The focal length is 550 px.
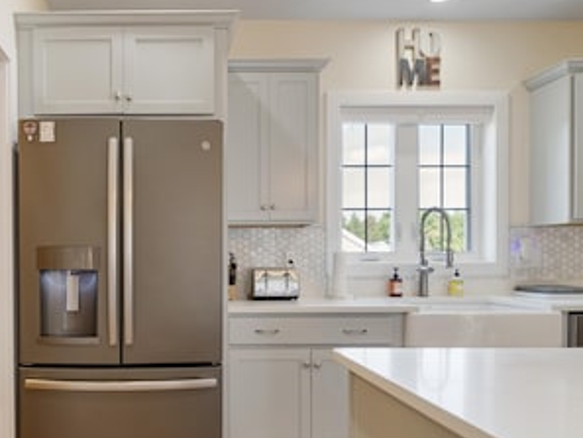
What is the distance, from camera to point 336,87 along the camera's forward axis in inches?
151

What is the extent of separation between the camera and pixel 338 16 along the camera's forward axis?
12.6 feet

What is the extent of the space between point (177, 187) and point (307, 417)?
1.46m

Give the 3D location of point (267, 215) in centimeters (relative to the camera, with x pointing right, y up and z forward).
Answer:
(-16, 1, 337)

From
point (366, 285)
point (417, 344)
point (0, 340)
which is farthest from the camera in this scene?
point (366, 285)

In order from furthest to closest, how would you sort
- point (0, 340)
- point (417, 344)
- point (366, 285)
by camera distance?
point (366, 285) > point (417, 344) > point (0, 340)

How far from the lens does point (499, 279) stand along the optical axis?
3950 mm

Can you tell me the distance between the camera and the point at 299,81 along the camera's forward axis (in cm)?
347

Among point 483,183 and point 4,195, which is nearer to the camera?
point 4,195

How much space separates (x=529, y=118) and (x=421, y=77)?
0.75 metres

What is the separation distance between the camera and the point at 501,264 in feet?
13.0

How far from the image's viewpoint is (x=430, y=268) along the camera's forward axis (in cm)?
383

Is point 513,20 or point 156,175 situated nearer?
point 156,175

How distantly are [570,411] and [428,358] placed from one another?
1.56 feet

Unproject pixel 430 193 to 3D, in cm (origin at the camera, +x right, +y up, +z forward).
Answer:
(87, 14, 402)

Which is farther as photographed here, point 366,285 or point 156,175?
point 366,285

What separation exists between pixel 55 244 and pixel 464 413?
192 centimetres

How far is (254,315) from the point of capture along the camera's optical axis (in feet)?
9.76

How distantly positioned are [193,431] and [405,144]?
2421 mm

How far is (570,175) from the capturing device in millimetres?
3746

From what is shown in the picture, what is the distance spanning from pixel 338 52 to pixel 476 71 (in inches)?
35.5

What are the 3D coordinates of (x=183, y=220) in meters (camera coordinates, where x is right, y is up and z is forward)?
(-0.50, -0.01, 2.46)

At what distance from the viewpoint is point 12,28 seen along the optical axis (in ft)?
8.07
